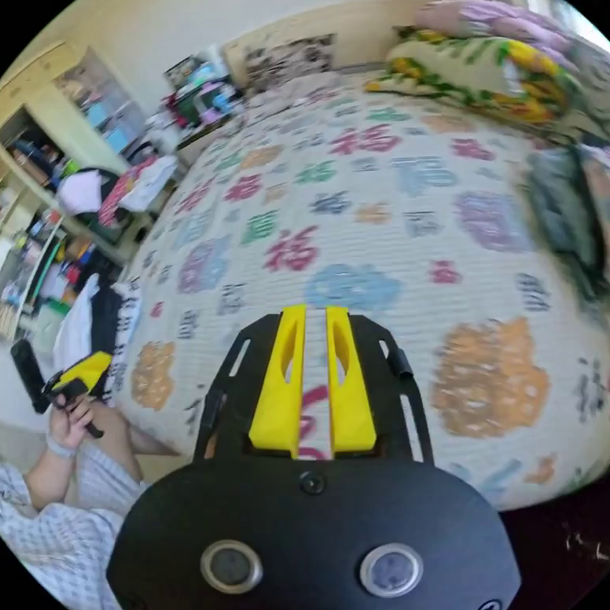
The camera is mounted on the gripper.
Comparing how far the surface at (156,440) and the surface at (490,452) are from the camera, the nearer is the surface at (490,452).
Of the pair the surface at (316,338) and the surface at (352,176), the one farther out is the surface at (352,176).
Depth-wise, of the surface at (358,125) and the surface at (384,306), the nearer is the surface at (384,306).
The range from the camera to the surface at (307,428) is 26 cm.
